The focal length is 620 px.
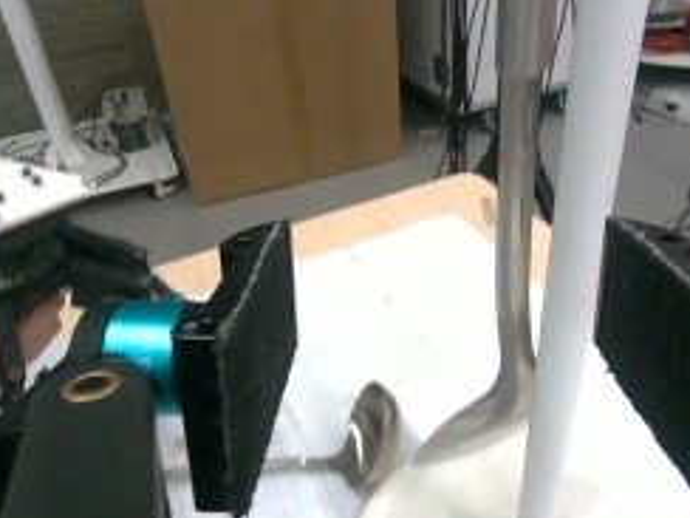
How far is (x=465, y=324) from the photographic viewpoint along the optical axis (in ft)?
1.76

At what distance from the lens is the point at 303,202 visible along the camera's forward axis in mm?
2011

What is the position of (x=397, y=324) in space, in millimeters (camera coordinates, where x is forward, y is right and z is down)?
(546, 47, 57)

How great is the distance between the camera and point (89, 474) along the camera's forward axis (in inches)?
2.24

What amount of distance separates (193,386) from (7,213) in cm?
29.7

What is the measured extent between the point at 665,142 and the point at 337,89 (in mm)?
1217

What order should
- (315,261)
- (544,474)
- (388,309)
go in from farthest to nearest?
(315,261), (388,309), (544,474)

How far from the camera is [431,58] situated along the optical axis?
228.6 centimetres

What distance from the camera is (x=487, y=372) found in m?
0.49

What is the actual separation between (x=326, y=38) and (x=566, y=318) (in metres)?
1.81

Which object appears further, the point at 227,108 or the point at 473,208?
the point at 227,108

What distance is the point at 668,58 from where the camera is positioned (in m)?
2.48

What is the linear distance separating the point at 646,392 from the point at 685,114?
8.721 ft

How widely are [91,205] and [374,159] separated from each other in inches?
38.14

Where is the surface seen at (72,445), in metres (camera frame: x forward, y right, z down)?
(0.060, -0.026, 0.018)

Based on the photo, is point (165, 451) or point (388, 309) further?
point (388, 309)

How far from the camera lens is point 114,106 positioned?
7.520 ft

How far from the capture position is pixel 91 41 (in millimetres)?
2325

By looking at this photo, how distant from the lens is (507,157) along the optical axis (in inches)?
8.96

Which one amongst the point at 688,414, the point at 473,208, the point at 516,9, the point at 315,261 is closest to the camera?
the point at 688,414

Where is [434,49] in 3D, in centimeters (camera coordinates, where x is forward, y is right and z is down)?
(225.3, 33.3, -78.0)

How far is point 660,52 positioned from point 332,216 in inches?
95.67

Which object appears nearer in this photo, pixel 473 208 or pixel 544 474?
pixel 544 474
